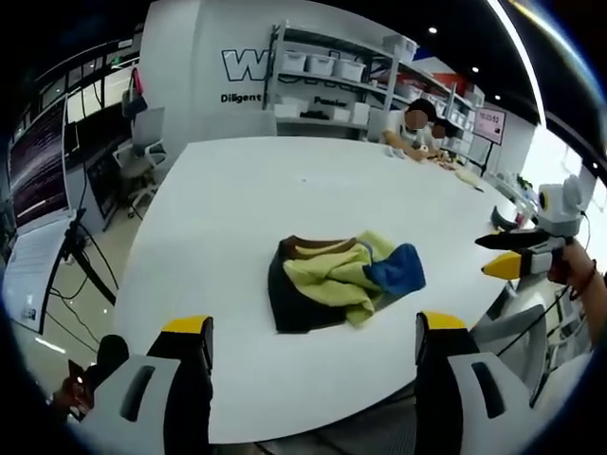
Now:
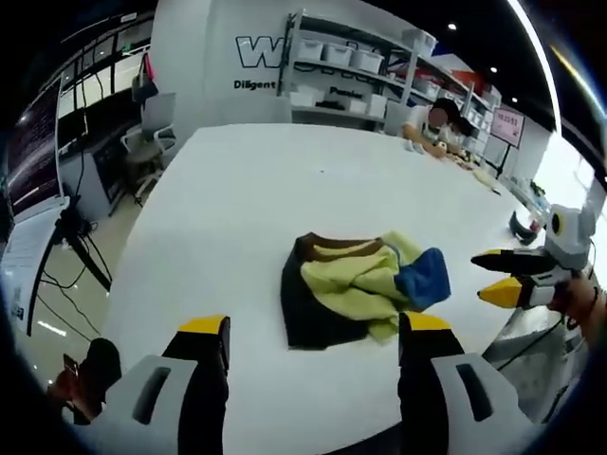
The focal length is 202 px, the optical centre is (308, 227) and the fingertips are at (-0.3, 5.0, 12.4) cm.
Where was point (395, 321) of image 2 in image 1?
[367, 306]
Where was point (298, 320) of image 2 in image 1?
[284, 308]
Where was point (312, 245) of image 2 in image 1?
[294, 247]
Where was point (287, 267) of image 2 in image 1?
[273, 265]
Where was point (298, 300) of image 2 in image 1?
[283, 292]
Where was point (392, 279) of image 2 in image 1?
[361, 269]
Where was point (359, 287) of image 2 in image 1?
[335, 279]
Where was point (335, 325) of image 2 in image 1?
[316, 312]
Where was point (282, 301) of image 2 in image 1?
[269, 294]
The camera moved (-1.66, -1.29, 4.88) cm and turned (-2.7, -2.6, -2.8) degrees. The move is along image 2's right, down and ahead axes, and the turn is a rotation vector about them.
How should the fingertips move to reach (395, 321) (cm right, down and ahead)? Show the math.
Match in image 1: (367, 306)
Lens distortion: too large to triangulate
Estimated depth ≈ 21.5 cm
Right of the camera ≈ 10.9 cm
Down from the camera ≈ 11.8 cm
Offset = (right, down, depth) − fingertips = (10.9, 11.8, 21.5) − (-0.3, 5.0, 12.4) = (11.2, 6.8, 9.1) cm
Is that point where the fingertips would close? no
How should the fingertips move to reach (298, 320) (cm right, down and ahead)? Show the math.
Match in image 1: (284, 308)
Lens distortion: too large to triangulate
Estimated depth ≈ 22.7 cm
Right of the camera ≈ -1.2 cm
Down from the camera ≈ 11.3 cm
Offset = (right, down, depth) − fingertips = (-1.2, 11.3, 22.7) − (-0.3, 5.0, 12.4) = (-0.9, 6.3, 10.3) cm
Is that point where the fingertips would close? no
